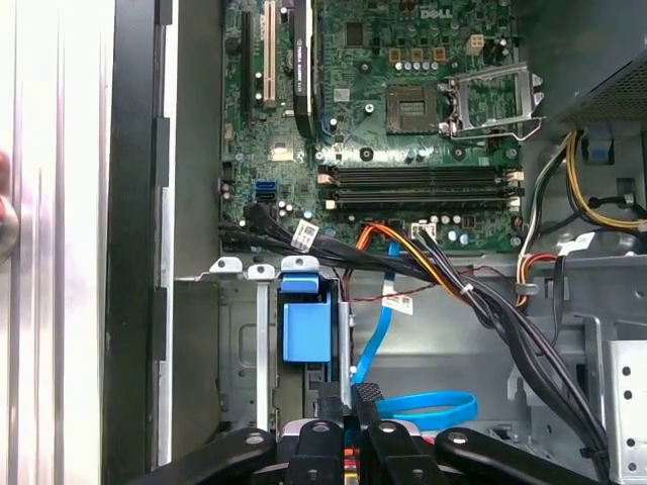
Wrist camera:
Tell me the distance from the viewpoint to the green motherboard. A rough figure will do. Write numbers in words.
Thirteen inches.

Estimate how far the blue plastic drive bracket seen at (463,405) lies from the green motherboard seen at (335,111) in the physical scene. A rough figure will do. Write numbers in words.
Ten inches.

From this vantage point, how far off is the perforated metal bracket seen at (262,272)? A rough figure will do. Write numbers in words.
Seven inches.

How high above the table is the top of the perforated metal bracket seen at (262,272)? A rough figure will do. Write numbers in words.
Six inches.

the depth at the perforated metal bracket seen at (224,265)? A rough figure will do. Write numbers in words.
Seven inches.

